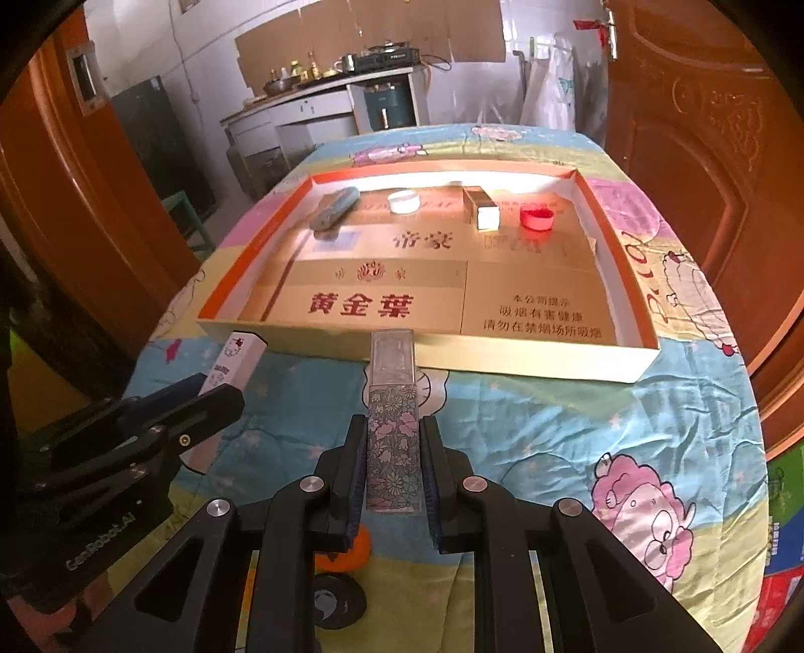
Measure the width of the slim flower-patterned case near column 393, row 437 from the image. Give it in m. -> 0.020 m.
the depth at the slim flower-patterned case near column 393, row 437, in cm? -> 11.1 cm.
